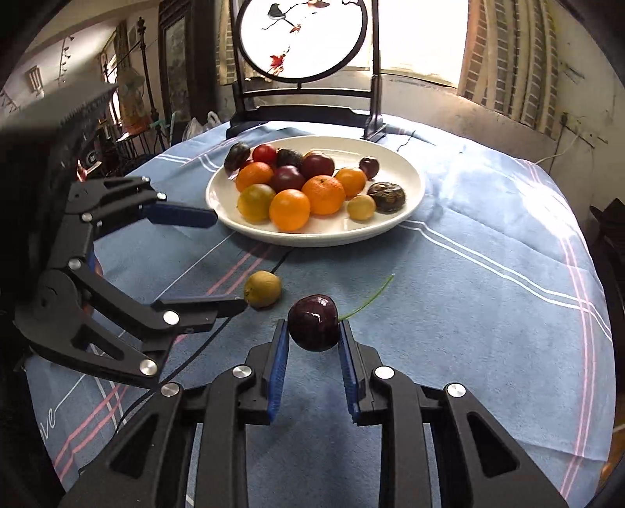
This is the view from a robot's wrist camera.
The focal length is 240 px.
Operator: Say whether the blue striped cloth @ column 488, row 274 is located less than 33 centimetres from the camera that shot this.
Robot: Yes.
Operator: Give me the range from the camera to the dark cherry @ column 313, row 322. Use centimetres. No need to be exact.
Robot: 11 centimetres.
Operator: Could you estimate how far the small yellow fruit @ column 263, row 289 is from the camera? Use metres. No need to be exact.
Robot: 0.17 metres.
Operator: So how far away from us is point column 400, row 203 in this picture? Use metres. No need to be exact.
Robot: 0.23 metres.
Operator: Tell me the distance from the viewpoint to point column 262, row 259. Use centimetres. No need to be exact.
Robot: 21 centimetres.
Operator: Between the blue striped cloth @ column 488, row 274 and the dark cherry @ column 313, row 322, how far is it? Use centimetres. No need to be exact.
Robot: 19 centimetres.
